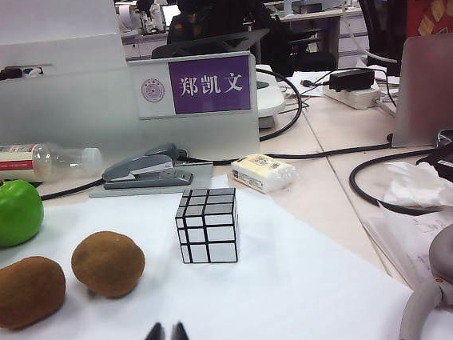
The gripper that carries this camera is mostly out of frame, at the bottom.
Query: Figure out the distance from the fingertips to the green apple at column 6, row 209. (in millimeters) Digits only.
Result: 388
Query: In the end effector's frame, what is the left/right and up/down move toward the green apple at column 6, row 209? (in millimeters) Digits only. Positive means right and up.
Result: (-221, -160)
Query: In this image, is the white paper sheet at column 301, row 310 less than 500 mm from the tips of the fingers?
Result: Yes.
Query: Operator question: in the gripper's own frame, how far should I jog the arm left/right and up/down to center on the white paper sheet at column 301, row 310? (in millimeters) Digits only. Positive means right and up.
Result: (89, -166)
